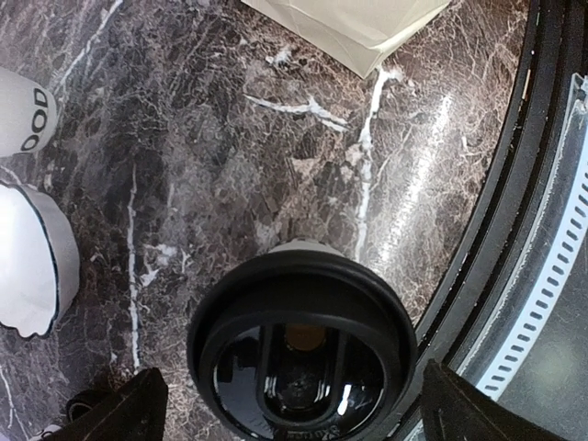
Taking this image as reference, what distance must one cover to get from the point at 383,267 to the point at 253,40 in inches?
7.27

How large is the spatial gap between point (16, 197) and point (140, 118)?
0.394 ft

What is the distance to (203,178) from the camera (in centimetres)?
21.3

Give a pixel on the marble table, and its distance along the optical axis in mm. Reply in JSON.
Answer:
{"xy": [184, 138], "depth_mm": 210}

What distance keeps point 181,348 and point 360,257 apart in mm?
159

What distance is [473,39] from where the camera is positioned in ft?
0.601

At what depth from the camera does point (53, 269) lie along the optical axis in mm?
187

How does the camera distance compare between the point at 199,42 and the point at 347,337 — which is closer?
the point at 347,337

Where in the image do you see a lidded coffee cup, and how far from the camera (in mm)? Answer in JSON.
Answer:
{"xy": [303, 354], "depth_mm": 99}

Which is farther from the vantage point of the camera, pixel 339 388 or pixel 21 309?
pixel 21 309

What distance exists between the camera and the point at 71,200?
0.224 metres

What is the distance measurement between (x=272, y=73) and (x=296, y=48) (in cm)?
2.5

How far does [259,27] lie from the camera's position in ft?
0.641

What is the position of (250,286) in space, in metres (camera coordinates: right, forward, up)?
(-0.012, 0.101, -0.021)

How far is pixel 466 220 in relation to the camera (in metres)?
0.203

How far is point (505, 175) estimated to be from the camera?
0.196 meters

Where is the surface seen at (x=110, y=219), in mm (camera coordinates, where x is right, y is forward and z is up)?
(-139, 223, 2)

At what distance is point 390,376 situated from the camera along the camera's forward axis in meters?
0.094
